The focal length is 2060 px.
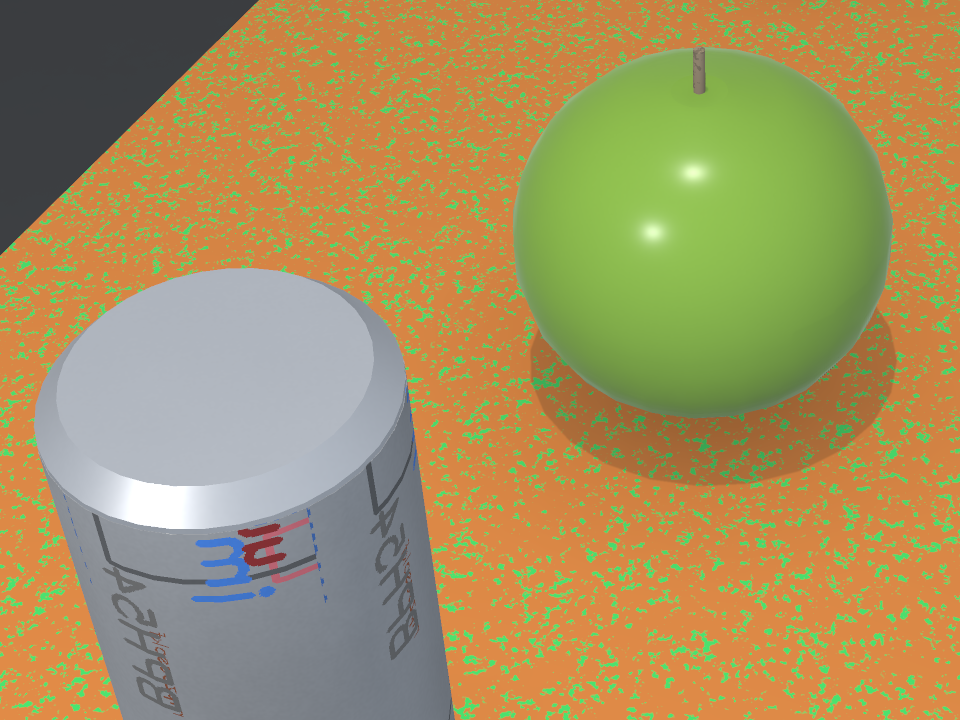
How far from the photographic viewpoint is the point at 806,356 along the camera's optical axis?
16.92 inches

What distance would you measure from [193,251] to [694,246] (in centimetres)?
16.1

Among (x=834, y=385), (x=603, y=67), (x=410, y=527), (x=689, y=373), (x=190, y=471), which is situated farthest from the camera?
(x=603, y=67)

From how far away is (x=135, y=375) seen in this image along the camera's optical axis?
0.291 metres

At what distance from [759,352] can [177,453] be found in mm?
176

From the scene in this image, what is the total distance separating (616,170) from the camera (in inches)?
16.58

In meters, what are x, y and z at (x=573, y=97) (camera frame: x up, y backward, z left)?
(0.058, -0.452, -0.021)

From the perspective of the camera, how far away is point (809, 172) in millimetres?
419

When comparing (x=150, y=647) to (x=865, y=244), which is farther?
(x=865, y=244)

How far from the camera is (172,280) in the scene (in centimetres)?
30.6

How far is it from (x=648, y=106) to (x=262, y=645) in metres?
0.179

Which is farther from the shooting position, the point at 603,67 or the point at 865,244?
the point at 603,67

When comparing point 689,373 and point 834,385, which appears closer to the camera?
point 689,373

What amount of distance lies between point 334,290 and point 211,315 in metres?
0.018

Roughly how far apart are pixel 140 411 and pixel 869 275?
0.643 feet

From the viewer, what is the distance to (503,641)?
0.423 meters

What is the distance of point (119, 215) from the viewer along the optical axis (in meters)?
0.538

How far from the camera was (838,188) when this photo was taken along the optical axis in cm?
42.2

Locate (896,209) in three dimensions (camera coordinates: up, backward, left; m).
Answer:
(0.038, -0.515, -0.104)

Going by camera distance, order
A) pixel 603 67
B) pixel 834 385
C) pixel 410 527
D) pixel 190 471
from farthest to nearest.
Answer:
pixel 603 67, pixel 834 385, pixel 410 527, pixel 190 471

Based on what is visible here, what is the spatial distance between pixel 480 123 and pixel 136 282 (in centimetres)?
10.4

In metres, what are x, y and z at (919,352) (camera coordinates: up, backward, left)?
(0.002, -0.476, -0.102)

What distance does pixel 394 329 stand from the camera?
0.497 m
